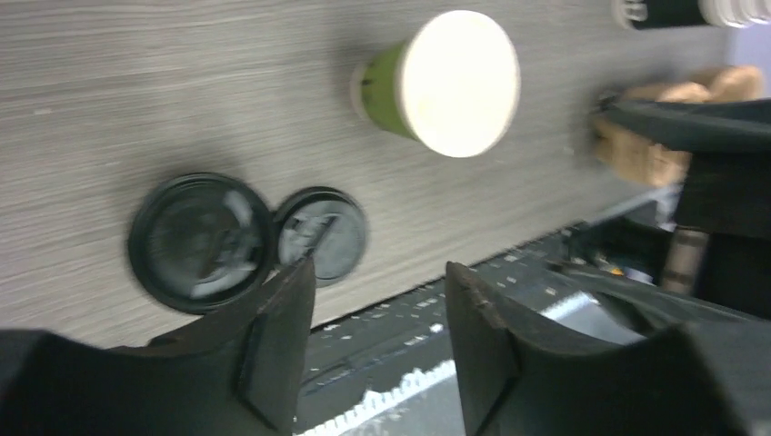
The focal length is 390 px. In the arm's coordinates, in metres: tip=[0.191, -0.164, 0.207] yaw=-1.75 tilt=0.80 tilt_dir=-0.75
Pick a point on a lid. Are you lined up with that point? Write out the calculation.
Lid: pixel (202, 236)
Where the gripper would land if lowered straight down: (264, 195)
Gap right in the image ≈ -0.051 m
Gap up in the image ≈ -0.017 m
Image right, in the arm's axes = (cos(yaw), sin(yaw)) = (cos(-1.75), sin(-1.75)) = (-0.178, -0.984)
Image up, in the arm's axes = (-sin(yaw), cos(yaw)) = (0.984, -0.178)
Move = gap right * image right + gap up * image up = -0.051 * (-0.178, -0.984) + (-0.017) * (0.984, -0.178) = (-0.008, 0.053) m
Goal = tip + move = (0.191, -0.164) + (-0.008, 0.053) = (0.183, -0.111) m
Distance to move = sqrt((-0.008)^2 + 0.053^2) = 0.054 m
Lined up (within 0.02 m)? 0.054 >= 0.02, so no
